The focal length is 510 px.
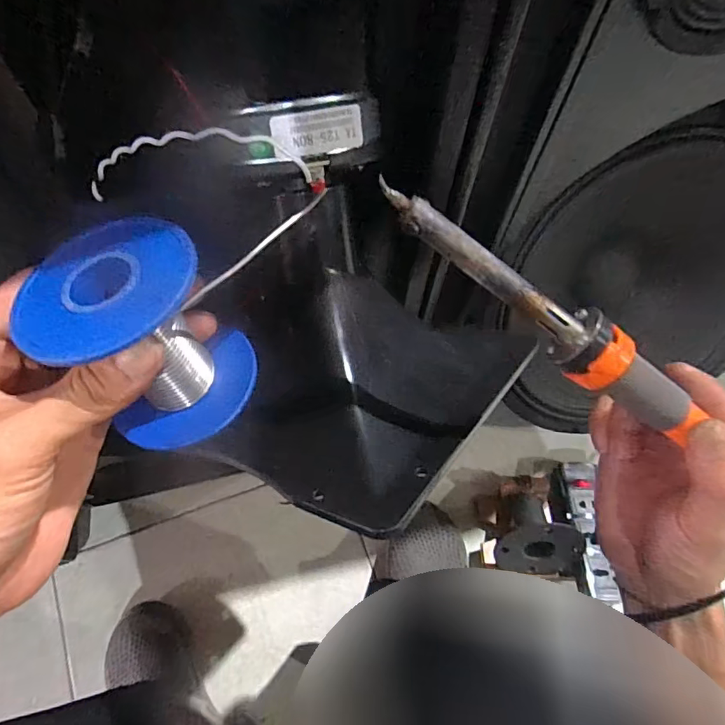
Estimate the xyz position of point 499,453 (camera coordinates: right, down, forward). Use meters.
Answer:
(0.198, 0.133, 0.730)

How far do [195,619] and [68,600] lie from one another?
165 mm

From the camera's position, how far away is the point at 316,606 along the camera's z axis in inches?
25.23

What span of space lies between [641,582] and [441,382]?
152 millimetres

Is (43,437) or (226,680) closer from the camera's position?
(43,437)

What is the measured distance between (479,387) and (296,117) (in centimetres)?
15.4

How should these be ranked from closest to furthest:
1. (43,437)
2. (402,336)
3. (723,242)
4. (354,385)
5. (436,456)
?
(43,437), (436,456), (354,385), (402,336), (723,242)

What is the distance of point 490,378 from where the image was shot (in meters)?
0.279

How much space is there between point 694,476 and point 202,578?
0.604 m

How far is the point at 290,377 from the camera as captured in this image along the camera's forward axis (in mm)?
261

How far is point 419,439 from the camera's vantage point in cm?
23.6

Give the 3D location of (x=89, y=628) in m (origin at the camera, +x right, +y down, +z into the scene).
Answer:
(-0.344, 0.335, 0.607)

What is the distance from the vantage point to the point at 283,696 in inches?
23.39

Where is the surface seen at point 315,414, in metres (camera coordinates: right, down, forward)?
(-0.024, 0.026, 0.253)

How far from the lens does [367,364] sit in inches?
10.26

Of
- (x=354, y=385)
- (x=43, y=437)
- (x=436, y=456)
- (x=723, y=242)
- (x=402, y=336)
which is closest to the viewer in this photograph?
(x=43, y=437)

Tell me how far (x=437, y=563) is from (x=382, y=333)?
0.445m

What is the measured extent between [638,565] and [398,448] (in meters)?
0.150

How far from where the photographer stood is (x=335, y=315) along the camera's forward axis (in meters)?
0.258

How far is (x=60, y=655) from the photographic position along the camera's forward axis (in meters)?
0.606

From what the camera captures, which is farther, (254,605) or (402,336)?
(254,605)

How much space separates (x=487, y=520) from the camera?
2.183ft

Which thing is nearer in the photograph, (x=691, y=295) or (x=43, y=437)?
(x=43, y=437)
